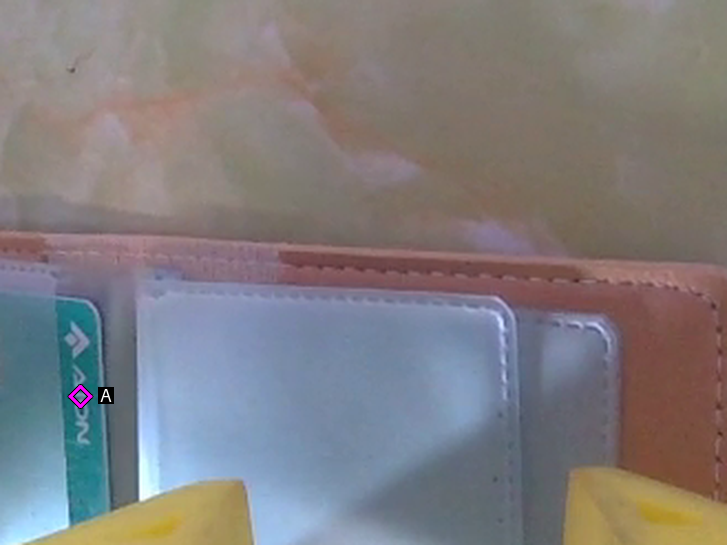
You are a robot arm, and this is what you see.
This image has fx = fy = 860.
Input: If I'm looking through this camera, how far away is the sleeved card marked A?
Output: 12.8cm
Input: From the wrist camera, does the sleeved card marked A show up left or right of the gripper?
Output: left
